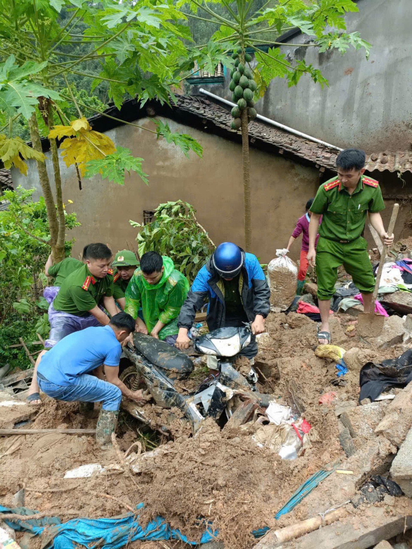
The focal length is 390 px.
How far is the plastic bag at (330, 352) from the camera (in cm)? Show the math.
Endpoints: (315, 348), (343, 356)
Physical size ≈ 30.5 cm
Size in pixels = √((343 − 315)² + (356 − 348)²) = 29 px
Depth = focal length × physical size ÷ size in pixels = 390 × 30.5 ÷ 29 = 410.2 cm
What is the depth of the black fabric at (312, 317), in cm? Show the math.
Endpoints: (303, 314), (320, 315)
Physical size ≈ 25.1 cm
Size in pixels = √((320 − 303)² + (315 − 314)²) = 17 px
Depth = focal length × physical size ÷ size in pixels = 390 × 25.1 ÷ 17 = 575.8 cm
